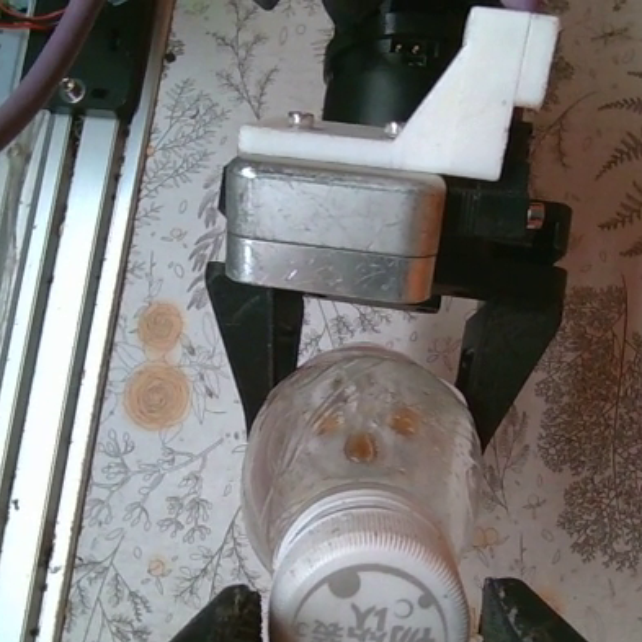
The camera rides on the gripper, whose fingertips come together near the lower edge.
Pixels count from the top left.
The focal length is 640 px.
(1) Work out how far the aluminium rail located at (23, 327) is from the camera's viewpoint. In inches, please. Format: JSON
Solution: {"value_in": 14.6}
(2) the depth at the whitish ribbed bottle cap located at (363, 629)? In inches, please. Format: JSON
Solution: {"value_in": 3.6}
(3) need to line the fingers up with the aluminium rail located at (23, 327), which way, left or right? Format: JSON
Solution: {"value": "left"}
